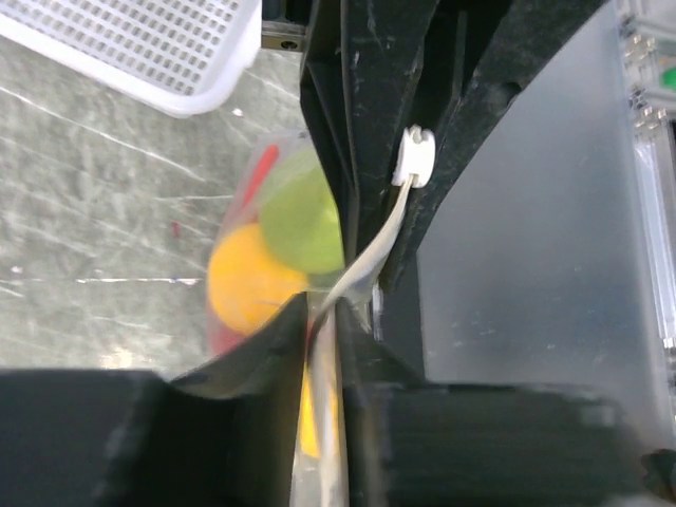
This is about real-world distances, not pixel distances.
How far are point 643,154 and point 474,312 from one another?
0.39m

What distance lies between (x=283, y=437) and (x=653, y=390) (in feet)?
2.13

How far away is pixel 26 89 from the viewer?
36.4cm

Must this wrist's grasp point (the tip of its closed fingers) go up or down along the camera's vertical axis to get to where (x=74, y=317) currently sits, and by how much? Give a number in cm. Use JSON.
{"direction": "down", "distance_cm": 3.5}

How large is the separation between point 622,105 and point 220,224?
2.019ft

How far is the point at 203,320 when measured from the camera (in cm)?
38.5

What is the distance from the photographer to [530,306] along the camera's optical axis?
0.50 metres

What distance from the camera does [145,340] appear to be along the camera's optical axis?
1.204 feet

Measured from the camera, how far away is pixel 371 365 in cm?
8.5

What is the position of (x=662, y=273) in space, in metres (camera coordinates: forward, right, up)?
(0.579, 0.462, -0.024)

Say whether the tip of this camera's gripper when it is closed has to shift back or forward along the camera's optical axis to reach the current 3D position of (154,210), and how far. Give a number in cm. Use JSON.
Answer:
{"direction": "forward", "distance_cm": 23.5}

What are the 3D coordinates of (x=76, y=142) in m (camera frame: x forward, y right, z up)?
(0.371, -0.236, 0.103)

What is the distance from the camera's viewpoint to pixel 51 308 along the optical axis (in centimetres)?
34.7

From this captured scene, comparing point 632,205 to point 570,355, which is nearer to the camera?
point 570,355

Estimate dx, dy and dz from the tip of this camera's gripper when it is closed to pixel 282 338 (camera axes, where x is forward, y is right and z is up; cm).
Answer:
(-4.8, -0.7, -0.2)

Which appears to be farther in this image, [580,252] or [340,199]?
[580,252]

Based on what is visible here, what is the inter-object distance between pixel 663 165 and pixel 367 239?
68.4 centimetres

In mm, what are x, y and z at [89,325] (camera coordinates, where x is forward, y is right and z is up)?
(355, -214, -60)

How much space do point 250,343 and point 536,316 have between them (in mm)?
489

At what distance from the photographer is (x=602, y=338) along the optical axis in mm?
535

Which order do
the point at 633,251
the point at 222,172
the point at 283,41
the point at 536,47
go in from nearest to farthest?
the point at 536,47 < the point at 283,41 < the point at 222,172 < the point at 633,251

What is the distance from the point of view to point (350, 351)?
9.3cm

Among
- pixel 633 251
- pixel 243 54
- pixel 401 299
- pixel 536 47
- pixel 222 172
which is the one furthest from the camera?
pixel 633 251

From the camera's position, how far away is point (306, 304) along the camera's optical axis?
0.14 metres

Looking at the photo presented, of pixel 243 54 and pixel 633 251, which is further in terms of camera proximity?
pixel 633 251

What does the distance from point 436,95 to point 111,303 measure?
35.0 cm

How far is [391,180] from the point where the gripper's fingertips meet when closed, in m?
0.05
